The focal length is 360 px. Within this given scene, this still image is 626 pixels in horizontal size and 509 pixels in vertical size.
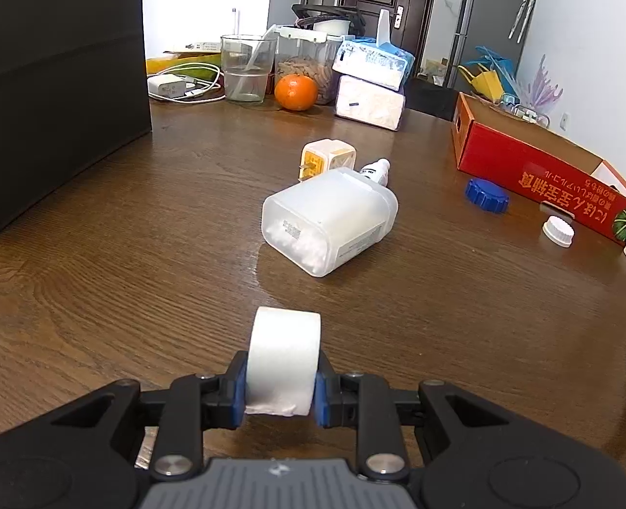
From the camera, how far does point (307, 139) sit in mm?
441

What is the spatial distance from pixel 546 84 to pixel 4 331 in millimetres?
2654

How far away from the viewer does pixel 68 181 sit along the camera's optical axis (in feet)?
0.984

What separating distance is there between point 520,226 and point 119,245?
0.398 meters

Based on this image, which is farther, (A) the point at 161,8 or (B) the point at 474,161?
(A) the point at 161,8

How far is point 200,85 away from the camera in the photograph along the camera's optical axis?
23.11 inches

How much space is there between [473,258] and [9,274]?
1.230ft

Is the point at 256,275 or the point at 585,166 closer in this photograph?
the point at 256,275

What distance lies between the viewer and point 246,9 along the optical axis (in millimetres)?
2297

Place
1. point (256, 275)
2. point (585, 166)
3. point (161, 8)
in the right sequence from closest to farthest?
point (256, 275)
point (585, 166)
point (161, 8)

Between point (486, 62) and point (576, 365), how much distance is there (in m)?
2.769

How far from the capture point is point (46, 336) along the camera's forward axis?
0.170m

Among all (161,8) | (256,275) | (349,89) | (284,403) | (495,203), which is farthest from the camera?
(161,8)

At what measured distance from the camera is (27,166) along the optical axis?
0.241 metres

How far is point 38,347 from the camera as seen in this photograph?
163 mm

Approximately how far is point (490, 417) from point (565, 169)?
1.482ft

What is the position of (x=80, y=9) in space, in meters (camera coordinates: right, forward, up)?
(-0.210, 0.231, 0.235)

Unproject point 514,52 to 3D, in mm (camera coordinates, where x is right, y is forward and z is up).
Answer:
(1715, 2347, 1682)

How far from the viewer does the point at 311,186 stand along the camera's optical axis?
0.258 meters

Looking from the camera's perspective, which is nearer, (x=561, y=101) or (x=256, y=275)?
(x=256, y=275)

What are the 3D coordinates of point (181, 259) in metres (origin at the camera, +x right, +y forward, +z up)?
(-0.091, 0.241, -0.003)

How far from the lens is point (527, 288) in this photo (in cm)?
27.8

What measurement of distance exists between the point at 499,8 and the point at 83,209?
3253mm
